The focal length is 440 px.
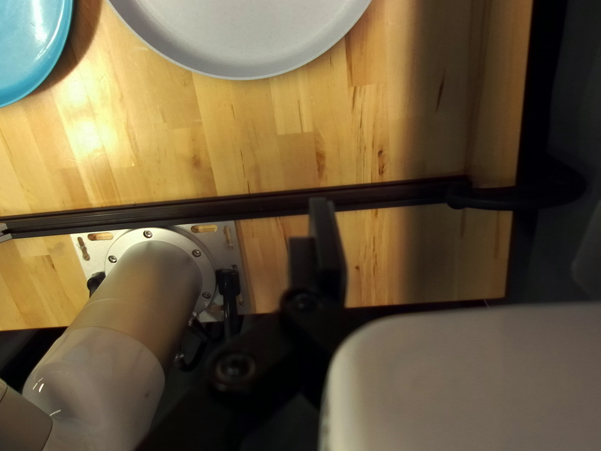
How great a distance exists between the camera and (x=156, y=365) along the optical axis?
34.7 centimetres

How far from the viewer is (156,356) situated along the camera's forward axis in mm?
352

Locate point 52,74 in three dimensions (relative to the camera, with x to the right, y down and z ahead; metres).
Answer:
(-0.235, -0.143, 0.406)

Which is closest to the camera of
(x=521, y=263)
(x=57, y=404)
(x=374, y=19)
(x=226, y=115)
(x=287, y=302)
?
(x=287, y=302)

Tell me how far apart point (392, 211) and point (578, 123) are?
202mm

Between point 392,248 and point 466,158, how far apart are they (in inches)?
4.63

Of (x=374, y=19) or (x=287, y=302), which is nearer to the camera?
(x=287, y=302)

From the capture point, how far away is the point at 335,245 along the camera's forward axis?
0.119 meters

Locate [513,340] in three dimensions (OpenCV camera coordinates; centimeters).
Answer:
(3.5, 1.9, 7.5)

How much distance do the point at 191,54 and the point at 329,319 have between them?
1.155 ft

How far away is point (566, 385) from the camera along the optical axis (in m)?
0.067

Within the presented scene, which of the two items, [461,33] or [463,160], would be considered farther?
[463,160]

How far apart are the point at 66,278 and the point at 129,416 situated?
27.6cm

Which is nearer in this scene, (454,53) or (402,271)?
(454,53)

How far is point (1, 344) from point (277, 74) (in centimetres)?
80.1

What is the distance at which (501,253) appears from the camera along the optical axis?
48.1 centimetres

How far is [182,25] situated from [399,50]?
191 mm

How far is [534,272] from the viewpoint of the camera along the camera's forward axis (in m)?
0.547

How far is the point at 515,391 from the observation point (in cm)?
6.6

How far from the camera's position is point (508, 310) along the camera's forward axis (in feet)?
0.265

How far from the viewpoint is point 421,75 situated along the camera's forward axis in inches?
15.76

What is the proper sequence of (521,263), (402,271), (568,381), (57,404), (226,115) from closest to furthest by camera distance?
(568,381) → (57,404) → (226,115) → (402,271) → (521,263)

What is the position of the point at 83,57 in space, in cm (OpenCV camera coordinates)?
(-20.2, -15.6, 39.9)
